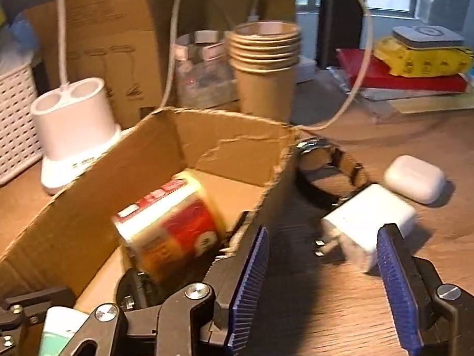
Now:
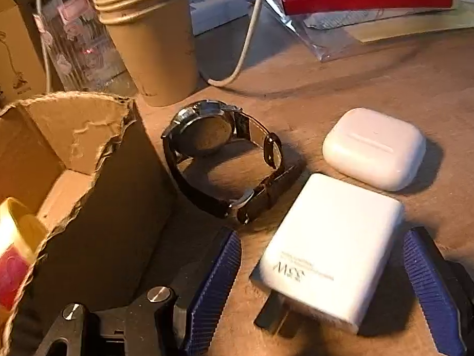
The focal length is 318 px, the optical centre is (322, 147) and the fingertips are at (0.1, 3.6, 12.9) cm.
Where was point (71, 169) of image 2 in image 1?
[194, 168]
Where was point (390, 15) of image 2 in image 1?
[422, 95]
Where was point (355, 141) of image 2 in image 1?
[404, 174]
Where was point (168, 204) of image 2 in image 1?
[291, 200]
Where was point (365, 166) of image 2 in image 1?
[408, 188]
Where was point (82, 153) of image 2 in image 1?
[217, 157]
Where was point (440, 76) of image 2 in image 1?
[454, 141]
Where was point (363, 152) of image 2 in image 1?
[408, 180]
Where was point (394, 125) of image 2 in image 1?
[428, 167]
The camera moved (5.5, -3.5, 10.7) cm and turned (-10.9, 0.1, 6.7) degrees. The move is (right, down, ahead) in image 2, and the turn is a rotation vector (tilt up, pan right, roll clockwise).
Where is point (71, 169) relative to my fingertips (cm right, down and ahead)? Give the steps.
Match in image 1: (194, 168)
Lens distortion: too large to triangulate
Estimated depth ≈ 17.0 cm
Right of the camera ≈ -17.4 cm
Down from the camera ≈ 1.5 cm
Offset = (right, down, depth) - fingertips = (-17.4, 1.5, 17.0) - (0.1, 3.6, 12.9) = (-17.5, -2.1, 4.1) cm
Between the fingers? no
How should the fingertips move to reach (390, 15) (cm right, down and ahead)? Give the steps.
Match in image 1: (422, 95)
Lens distortion: large, but it mostly cancels out here
Without the rotation = (422, 95) rotated by (10.9, -0.1, -6.7) degrees = (416, 18)
Disparity in x = 416 - 390 = 26 px
Pixels from centre = 416 - 322 = 94 px
Depth = (focal length × move right - pixels from centre × move ahead) / disparity = (318 × 5.5 - 94 × 10.7) / 26 = (1749 - 1005.8) / 26 = 743.2 / 26 = 28.6 cm
Right of the camera ≈ 6.7 cm
Down from the camera ≈ -12.8 cm
Offset = (right, down, depth) - fingertips = (6.7, -12.8, 28.6) - (0.1, 3.6, 12.9) = (6.6, -16.4, 15.7) cm
Between the fingers? no
